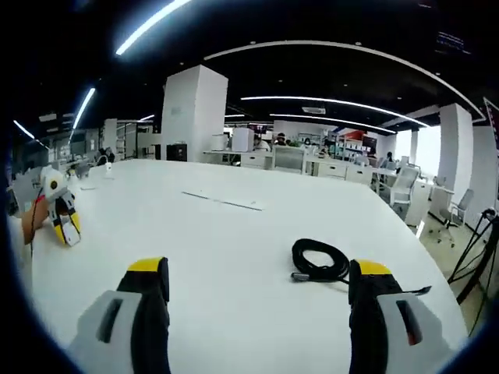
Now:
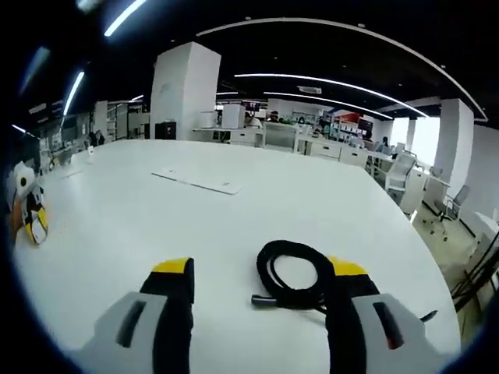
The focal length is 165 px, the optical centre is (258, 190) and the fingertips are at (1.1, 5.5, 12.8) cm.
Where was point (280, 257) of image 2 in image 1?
[306, 251]
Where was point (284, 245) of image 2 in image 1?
[309, 242]
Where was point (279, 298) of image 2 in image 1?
[311, 273]
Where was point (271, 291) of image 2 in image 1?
[303, 271]
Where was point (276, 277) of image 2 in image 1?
[307, 262]
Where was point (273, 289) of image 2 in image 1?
[305, 269]
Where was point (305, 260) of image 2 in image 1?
[325, 252]
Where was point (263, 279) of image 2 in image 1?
[297, 264]
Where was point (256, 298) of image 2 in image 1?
[296, 273]
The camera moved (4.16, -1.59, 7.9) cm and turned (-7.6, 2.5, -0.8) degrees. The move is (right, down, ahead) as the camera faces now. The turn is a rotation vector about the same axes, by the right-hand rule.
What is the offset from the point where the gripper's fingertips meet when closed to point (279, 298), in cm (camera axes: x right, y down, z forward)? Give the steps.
Same point in image 1: (311, 273)
Lens distortion: large, but it mostly cancels out here
Without the rotation = (311, 273) rotated by (7.6, -2.5, 0.8) degrees = (300, 247)
Disparity in y = 247 − 298 = -51 px
Pixels from centre = 247 − 190 = 57 px
Depth = (focal length × move down − pixels from centre × move ahead) / disparity = (165 × (-1.59) − 57 × 7.9) / (-51) = (-262.35 − 450.3) / (-51) = -712.65 / (-51) = 14.0 cm
Right of the camera ≈ 2.1 cm
Down from the camera ≈ 10.9 cm
From the fingertips = (right, down, depth) − fingertips = (2.1, 10.9, 14.0) − (1.1, 5.5, 12.8) = (1.0, 5.4, 1.2) cm
Would closing now pinch that exact spot? no
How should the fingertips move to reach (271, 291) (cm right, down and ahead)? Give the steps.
Same point in image 1: (303, 271)
Lens distortion: large, but it mostly cancels out here
Without the rotation = (303, 271) rotated by (7.6, -2.5, 0.8) degrees = (292, 245)
Disparity in y = 245 − 291 = -46 px
Pixels from centre = 245 − 190 = 55 px
Depth = (focal length × move down − pixels from centre × move ahead) / disparity = (165 × (-1.59) − 55 × 7.9) / (-46) = (-262.35 − 434.5) / (-46) = -696.85 / (-46) = 15.1 cm
Right of the camera ≈ 1.4 cm
Down from the camera ≈ 10.7 cm
From the fingertips = (right, down, depth) − fingertips = (1.4, 10.7, 15.1) − (1.1, 5.5, 12.8) = (0.3, 5.2, 2.3) cm
Would closing now pinch that exact spot? no
